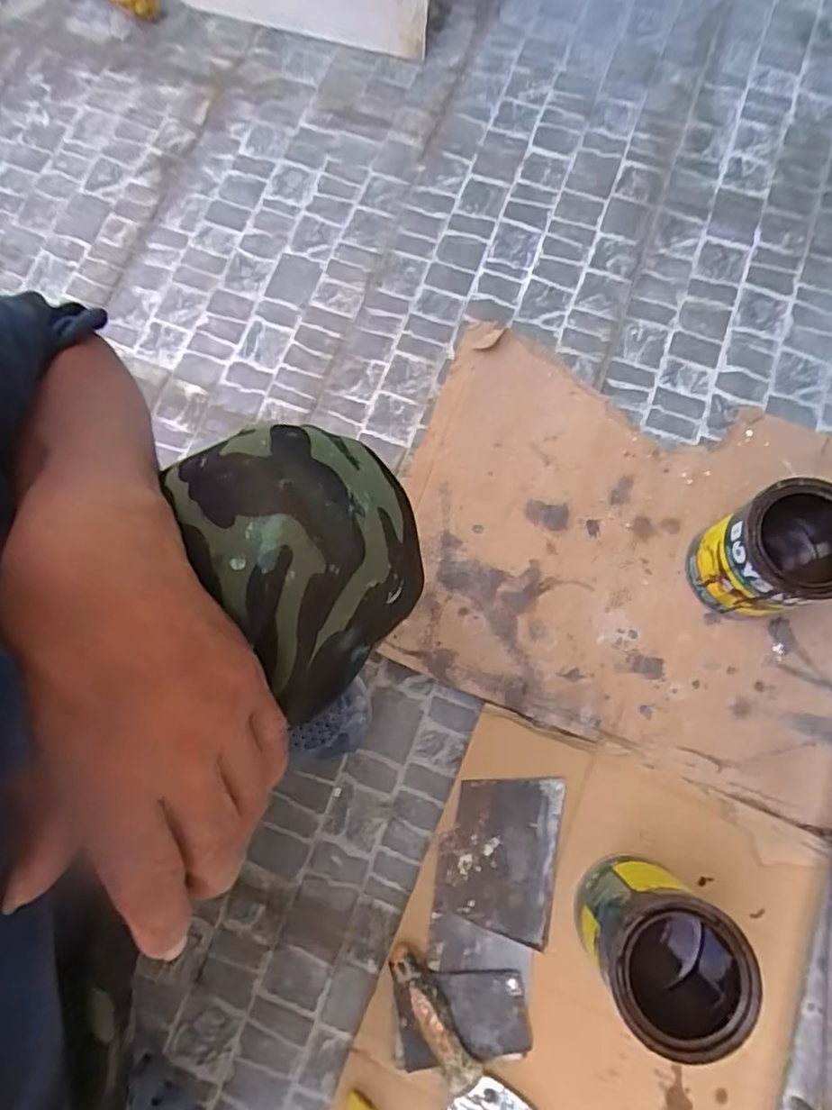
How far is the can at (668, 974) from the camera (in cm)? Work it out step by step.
Edges: (615, 856), (723, 1059)
Real size ≈ 18.5 cm
Size in the image = sqrt((723 - 615)^2 + (1059 - 856)^2) = 230 px
Focal length ≈ 610 px
Depth = focal length * real size / size in the image = 610 * 18.5 / 230 = 49.1 cm
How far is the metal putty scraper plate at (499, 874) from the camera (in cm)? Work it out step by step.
Edges: (533, 777), (533, 950)
Real size ≈ 16.3 cm
Size in the image = 950 - 777 = 173 px
Depth = focal length * real size / size in the image = 610 * 16.3 / 173 = 57.5 cm
